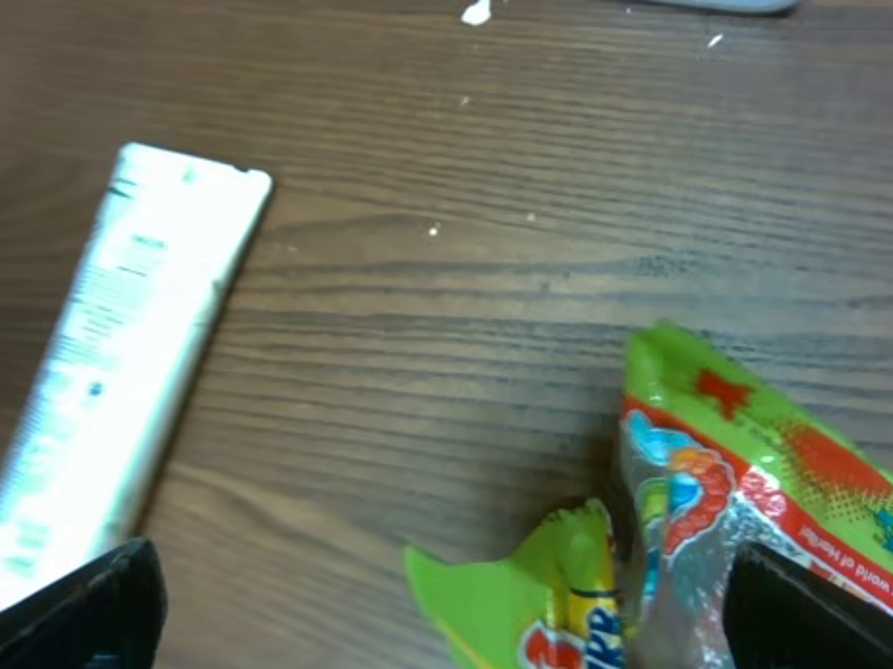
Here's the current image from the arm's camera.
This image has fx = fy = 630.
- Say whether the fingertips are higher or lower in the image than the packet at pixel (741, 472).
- lower
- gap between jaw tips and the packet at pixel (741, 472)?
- 9.8 cm
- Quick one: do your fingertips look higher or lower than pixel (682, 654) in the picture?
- higher
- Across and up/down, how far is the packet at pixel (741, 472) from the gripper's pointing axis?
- 7.5 cm right, then 2.3 cm down
